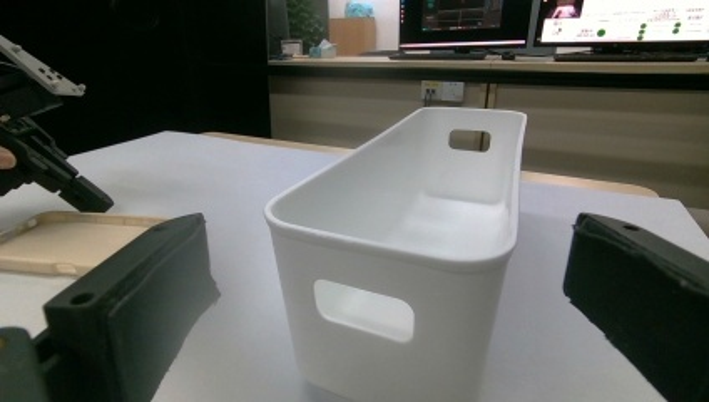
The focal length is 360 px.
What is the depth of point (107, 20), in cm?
134.9
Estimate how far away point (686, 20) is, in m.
1.314
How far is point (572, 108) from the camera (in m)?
1.335
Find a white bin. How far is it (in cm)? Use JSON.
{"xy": [395, 226], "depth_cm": 32.3}
